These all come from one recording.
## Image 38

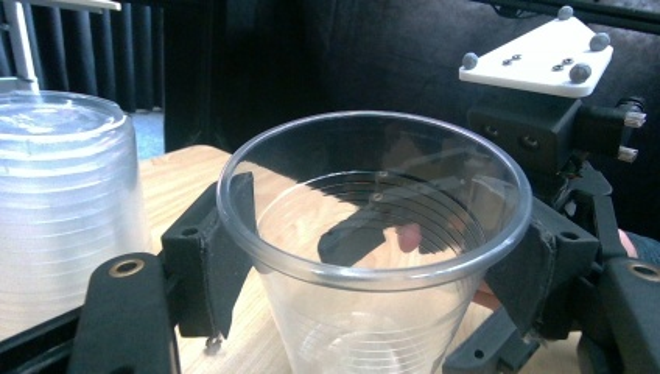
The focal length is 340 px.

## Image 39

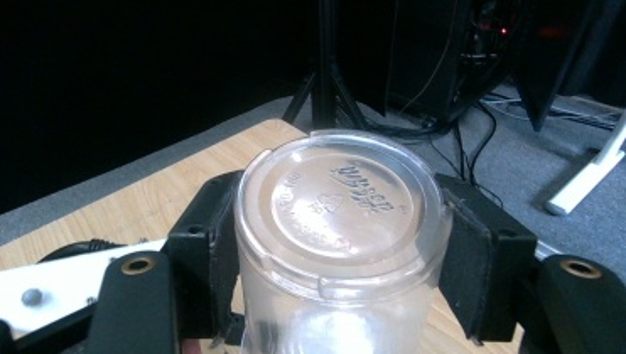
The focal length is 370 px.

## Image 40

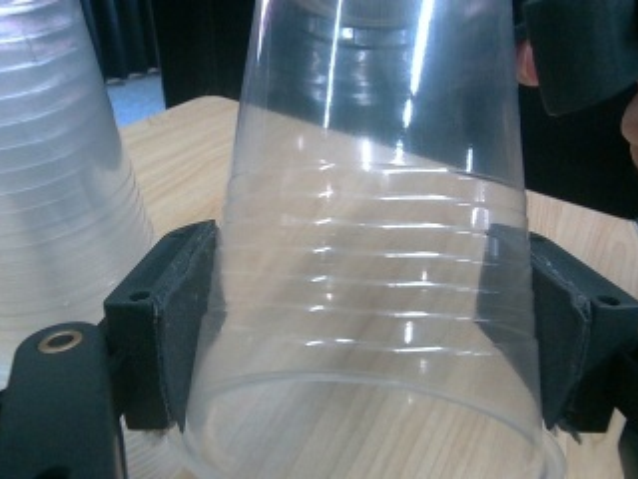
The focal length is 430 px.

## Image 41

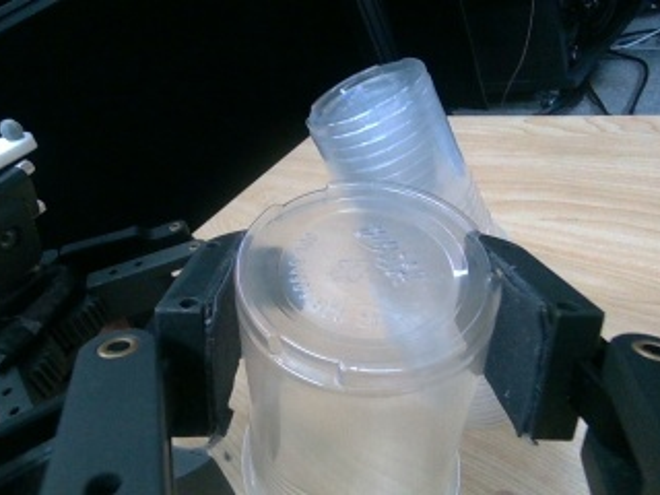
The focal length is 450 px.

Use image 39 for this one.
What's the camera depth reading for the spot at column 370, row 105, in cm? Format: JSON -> {"result_cm": 173.7}
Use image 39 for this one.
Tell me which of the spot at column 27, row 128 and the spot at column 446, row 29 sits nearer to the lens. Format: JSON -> {"result": "spot at column 27, row 128"}
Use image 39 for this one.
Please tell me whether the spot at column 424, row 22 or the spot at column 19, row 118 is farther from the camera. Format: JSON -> {"result": "spot at column 424, row 22"}
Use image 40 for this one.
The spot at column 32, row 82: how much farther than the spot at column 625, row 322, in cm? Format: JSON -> {"result_cm": 2.2}
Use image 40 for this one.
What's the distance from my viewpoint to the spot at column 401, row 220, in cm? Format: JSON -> {"result_cm": 8.6}
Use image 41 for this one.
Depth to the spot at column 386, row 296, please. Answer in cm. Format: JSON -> {"result_cm": 8.2}
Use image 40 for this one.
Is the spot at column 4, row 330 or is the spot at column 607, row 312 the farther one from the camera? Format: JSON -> {"result": "spot at column 4, row 330"}
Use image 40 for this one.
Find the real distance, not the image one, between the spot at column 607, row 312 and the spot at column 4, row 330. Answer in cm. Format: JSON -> {"result_cm": 13.9}
